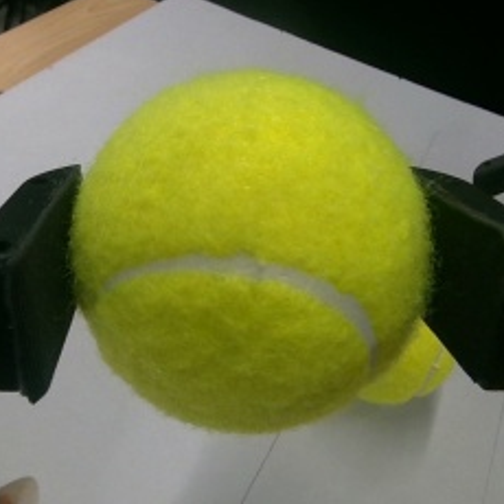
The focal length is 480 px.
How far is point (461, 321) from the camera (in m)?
0.091
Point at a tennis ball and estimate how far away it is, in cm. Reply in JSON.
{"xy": [250, 224], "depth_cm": 7.2}
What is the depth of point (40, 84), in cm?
38.0
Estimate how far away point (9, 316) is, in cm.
7.8
